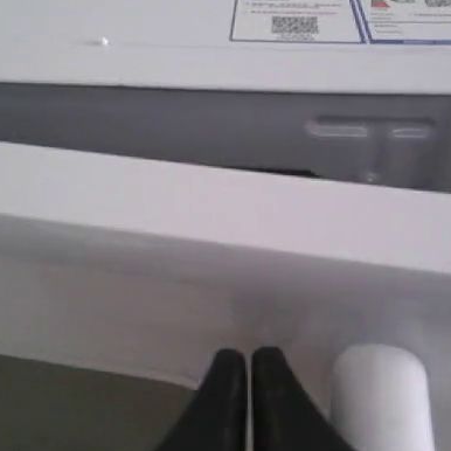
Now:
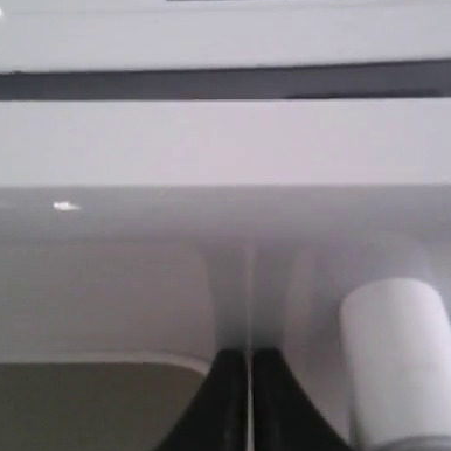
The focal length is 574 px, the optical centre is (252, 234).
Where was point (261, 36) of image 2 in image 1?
[300, 70]
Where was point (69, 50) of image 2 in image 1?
[157, 72]
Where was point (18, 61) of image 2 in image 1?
[119, 78]
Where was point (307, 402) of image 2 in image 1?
on the gripper
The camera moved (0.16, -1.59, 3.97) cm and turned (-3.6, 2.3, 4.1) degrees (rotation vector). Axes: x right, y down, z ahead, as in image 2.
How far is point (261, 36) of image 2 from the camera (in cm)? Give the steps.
Match in image 1: (300, 70)
Lens distortion: small
With the camera's turn undone = (300, 70) rotated by (3.6, -2.3, -4.1) degrees = (264, 28)
Parallax in y = 28 - 36 = -8 px, too small to triangulate
Estimated depth ≈ 13.4 cm
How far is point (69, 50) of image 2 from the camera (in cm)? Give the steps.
Match in image 1: (157, 72)
Lens distortion: small
With the camera's turn undone = (157, 72) rotated by (3.6, -2.3, -4.1) degrees = (118, 39)
Parallax in x = 118 - 69 = 49 px
Pixels from centre = 118 - 252 = -134 px
Depth = (focal length * move right - pixels from centre * move ahead) / parallax = (574 * 0.16 - (-134) * 3.97) / 49 = (91.84 - (-531.98)) / 49 = 623.82 / 49 = 12.7 cm
